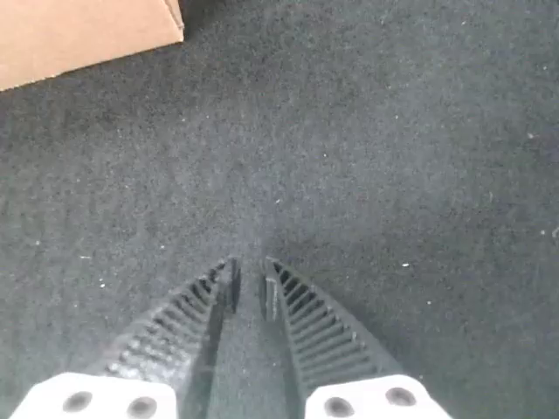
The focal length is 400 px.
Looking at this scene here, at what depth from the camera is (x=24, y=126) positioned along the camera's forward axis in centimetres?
16.0

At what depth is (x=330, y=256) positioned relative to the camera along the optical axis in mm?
130

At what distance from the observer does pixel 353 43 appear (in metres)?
0.147

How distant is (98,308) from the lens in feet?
0.453

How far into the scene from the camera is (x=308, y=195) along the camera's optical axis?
134 millimetres

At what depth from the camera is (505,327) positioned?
0.397 feet

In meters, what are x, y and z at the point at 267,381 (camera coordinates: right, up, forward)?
(-0.002, -0.057, 0.128)

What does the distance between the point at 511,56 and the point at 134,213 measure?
143 millimetres

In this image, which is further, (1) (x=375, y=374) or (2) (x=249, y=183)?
(2) (x=249, y=183)

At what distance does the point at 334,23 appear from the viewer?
14.8 centimetres

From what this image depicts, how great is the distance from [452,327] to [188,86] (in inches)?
4.92

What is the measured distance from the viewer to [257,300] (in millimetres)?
132

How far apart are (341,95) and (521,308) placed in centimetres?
9.1

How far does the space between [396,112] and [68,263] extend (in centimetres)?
12.7

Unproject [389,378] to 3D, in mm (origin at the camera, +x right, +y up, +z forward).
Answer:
(23, -34, 78)

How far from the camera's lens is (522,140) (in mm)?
136

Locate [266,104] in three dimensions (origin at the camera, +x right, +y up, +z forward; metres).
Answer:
(-0.003, 0.038, 0.149)

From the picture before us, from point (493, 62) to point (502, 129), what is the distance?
0.024 m

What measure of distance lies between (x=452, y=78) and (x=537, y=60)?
0.094ft

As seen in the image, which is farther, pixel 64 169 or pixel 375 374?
pixel 64 169
